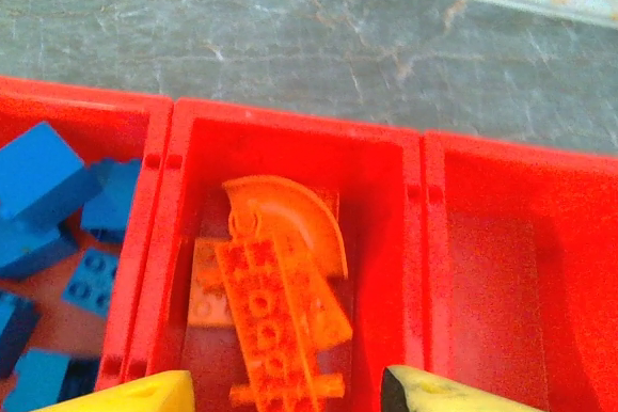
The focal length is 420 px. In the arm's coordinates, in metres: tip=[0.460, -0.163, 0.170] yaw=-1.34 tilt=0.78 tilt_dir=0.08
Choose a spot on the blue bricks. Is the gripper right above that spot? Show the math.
Blue bricks: pixel (27, 186)
Spot straight below the gripper: (249, 380)
Offset right in the image ≈ -0.105 m
Offset up in the image ≈ 0.085 m
Image right, in the arm's axes = (cos(yaw), sin(yaw)) = (cos(-1.34), sin(-1.34)) = (0.229, -0.973)
Image up, in the arm's axes = (-sin(yaw), cos(yaw)) = (0.973, 0.229)
Move = offset right × image right + offset up × image up = -0.105 × (0.229, -0.973) + 0.085 × (0.973, 0.229) = (0.059, 0.122) m
Target = tip + move = (0.460, -0.163) + (0.059, 0.122) = (0.519, -0.041) m
Distance to move = √(0.059² + 0.122²) = 0.136 m
Lined up (within 0.02 m)? 0.136 ≥ 0.02, so no
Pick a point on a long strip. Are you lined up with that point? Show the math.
Long strip: pixel (274, 335)
Spot straight below the gripper: (249, 380)
Offset right in the image ≈ 0.012 m
Offset up in the image ≈ 0.022 m
Image right, in the arm's axes = (cos(yaw), sin(yaw)) = (cos(-1.34), sin(-1.34)) = (0.229, -0.973)
Image up, in the arm's axes = (-sin(yaw), cos(yaw)) = (0.973, 0.229)
Move = offset right × image right + offset up × image up = 0.012 × (0.229, -0.973) + 0.022 × (0.973, 0.229) = (0.024, -0.007) m
Target = tip + move = (0.460, -0.163) + (0.024, -0.007) = (0.484, -0.170) m
Distance to move = √(0.024² + (-0.007)²) = 0.025 m
Lined up (within 0.02 m)? 0.025 ≥ 0.02, so no
